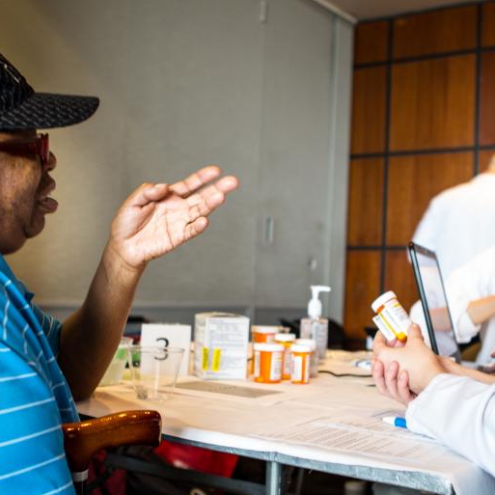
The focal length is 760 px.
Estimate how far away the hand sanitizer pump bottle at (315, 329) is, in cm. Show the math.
Opposite edges: (317, 284), (312, 374)
Physical size ~ 28.4 cm
Size in the image = sqrt((317 - 312)**2 + (374 - 284)**2) = 90 px
Depth = focal length * physical size / size in the image = 760 * 28.4 / 90 = 239.8 cm
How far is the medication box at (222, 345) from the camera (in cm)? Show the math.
Opposite edges: (222, 312), (222, 379)
Physical size ~ 18.0 cm
Size in the image = 379 - 312 = 67 px
Depth = focal length * physical size / size in the image = 760 * 18.0 / 67 = 204.2 cm
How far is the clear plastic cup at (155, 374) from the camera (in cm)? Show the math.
Opposite edges: (159, 341), (159, 400)
Physical size ~ 13.9 cm
Size in the image = 400 - 341 = 59 px
Depth = focal length * physical size / size in the image = 760 * 13.9 / 59 = 179.1 cm
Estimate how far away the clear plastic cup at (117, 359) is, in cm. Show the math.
Opposite edges: (131, 338), (108, 386)
Physical size ~ 13.1 cm
Size in the image = sqrt((131 - 108)**2 + (386 - 338)**2) = 53 px
Depth = focal length * physical size / size in the image = 760 * 13.1 / 53 = 187.8 cm
